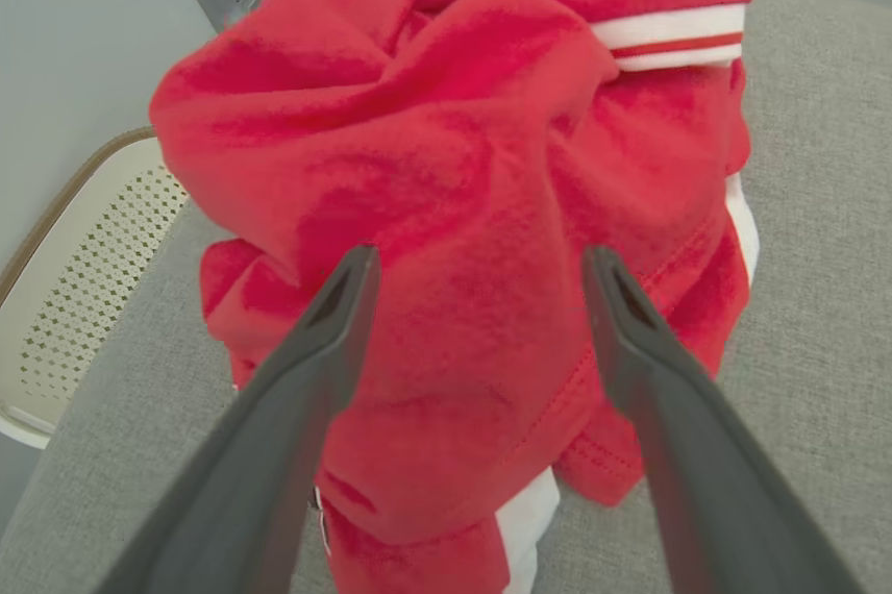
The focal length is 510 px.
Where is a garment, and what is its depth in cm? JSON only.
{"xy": [459, 175], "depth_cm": 11.4}
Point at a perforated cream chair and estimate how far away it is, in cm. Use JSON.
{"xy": [82, 279], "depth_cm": 50.2}
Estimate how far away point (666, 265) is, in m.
0.165
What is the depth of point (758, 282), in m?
0.201
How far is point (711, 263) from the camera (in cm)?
17.9
